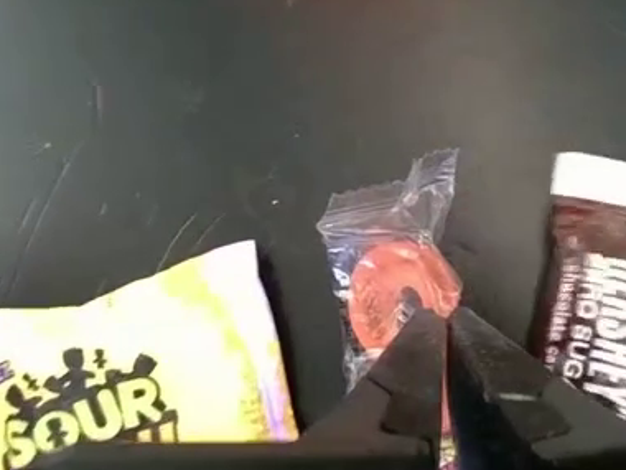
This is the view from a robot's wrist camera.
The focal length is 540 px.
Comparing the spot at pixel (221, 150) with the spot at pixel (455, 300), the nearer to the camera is the spot at pixel (455, 300).
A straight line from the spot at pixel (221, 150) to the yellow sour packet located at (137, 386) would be 2.3 inches long.
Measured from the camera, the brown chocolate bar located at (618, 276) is 4.1 inches away.
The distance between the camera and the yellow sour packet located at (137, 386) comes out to 4.6 inches.
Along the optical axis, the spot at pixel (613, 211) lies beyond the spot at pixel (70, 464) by 2.8 inches.
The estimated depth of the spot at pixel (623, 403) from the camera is 3.9 inches.
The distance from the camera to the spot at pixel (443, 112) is 4.9 inches.
